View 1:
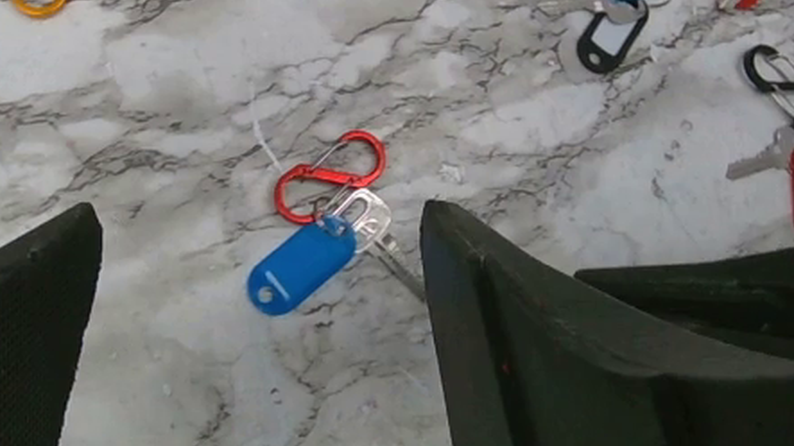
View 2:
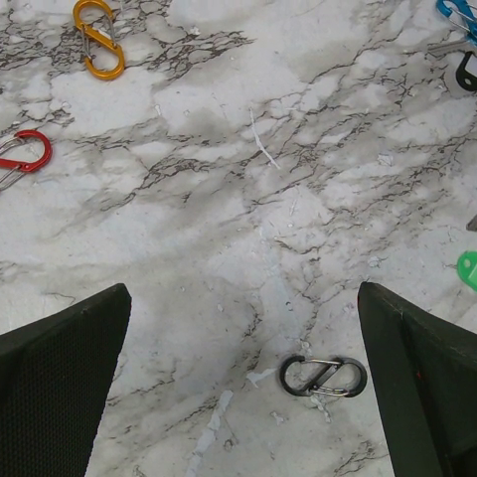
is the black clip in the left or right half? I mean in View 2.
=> Right
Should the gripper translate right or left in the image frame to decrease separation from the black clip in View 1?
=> Right
